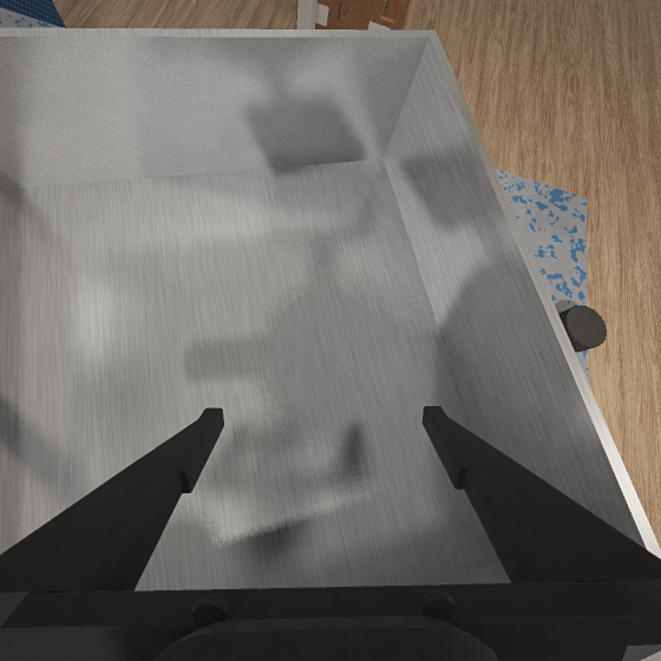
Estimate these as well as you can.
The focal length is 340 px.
How far do you reckon the bin @ (x=275, y=303) is from the spot at pixel (x=266, y=421)?
Answer:
Roughly 6.4 centimeters
Tell me: the spot at pixel (x=168, y=530) or the bin @ (x=275, y=303), which is nearer the camera?
Answer:
The spot at pixel (x=168, y=530)
the cap @ (x=583, y=327) or the spot at pixel (x=233, y=4) nearer to camera
Answer:
The cap @ (x=583, y=327)
What's the distance to the spot at pixel (x=367, y=18) from the camera position?
Answer:
Roughly 145.5 centimeters
please estimate depth for the spot at pixel (x=259, y=143)
Answer:
Roughly 19.8 centimeters
